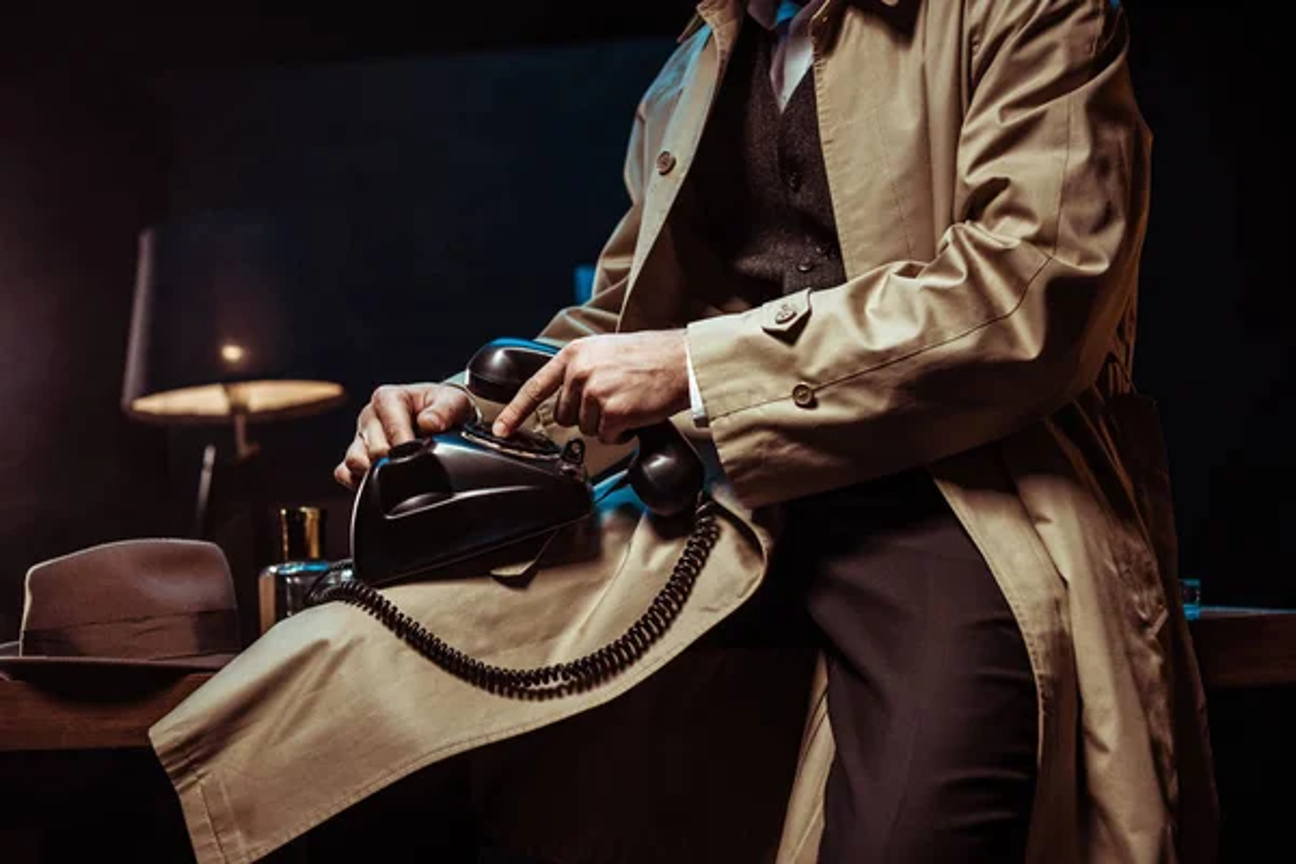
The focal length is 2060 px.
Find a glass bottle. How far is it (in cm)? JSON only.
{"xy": [292, 564], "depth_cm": 184.2}
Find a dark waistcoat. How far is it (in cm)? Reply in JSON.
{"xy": [770, 221], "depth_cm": 160.5}
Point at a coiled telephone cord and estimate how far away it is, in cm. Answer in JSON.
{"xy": [545, 672], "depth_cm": 140.0}
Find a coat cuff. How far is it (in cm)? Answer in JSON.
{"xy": [750, 385], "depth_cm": 140.1}
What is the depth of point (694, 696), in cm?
151.9
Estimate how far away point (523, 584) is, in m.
1.45
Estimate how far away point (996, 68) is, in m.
1.43
